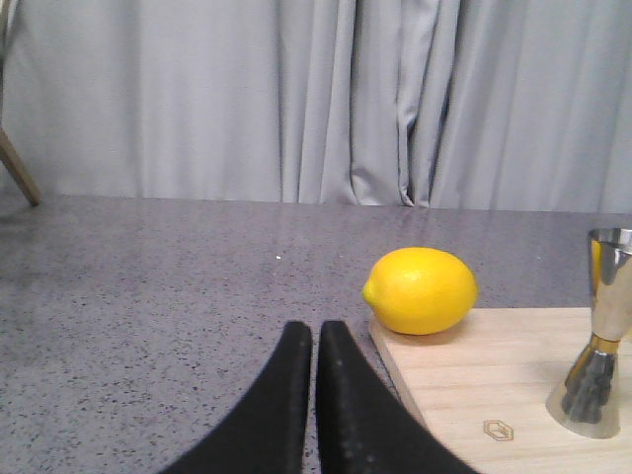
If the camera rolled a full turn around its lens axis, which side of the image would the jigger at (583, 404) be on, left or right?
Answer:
Right
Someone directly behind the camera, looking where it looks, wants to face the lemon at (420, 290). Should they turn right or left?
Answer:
Right
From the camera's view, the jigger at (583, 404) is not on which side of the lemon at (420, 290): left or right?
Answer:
Left
